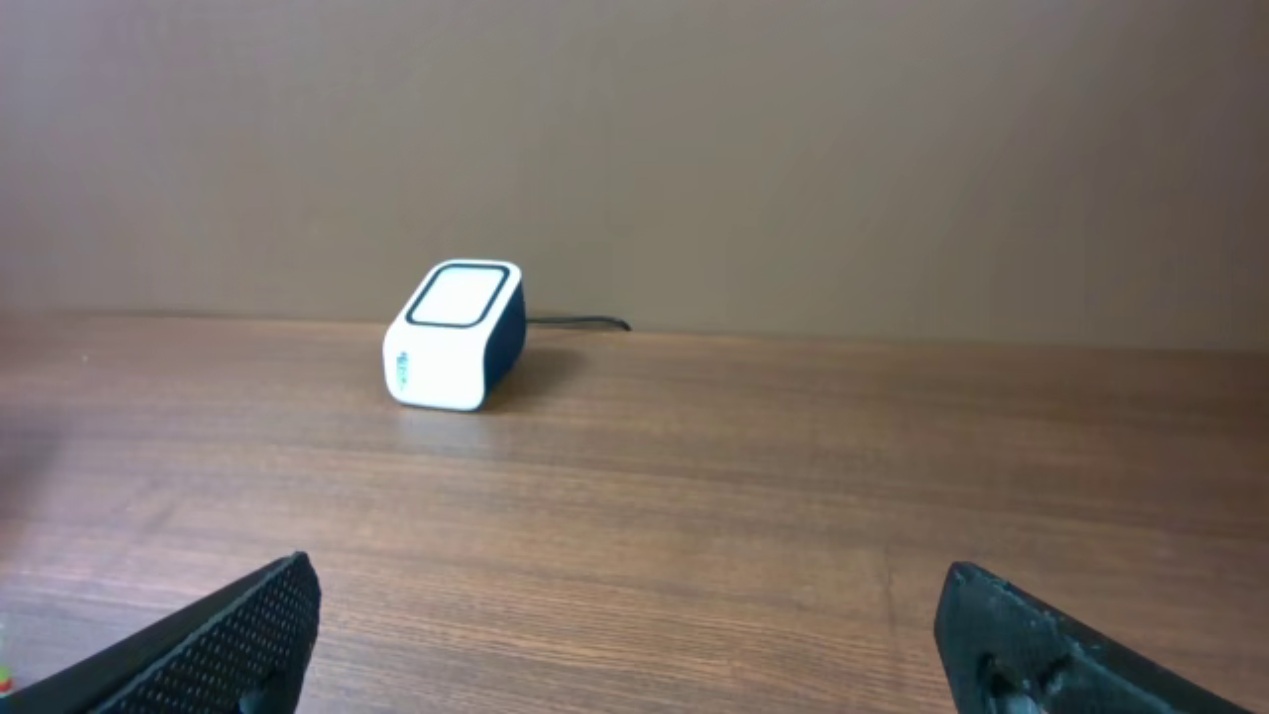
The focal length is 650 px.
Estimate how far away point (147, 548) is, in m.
0.382
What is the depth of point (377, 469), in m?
0.448
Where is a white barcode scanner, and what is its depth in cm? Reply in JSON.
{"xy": [457, 334], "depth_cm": 49.9}
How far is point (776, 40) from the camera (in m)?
0.505
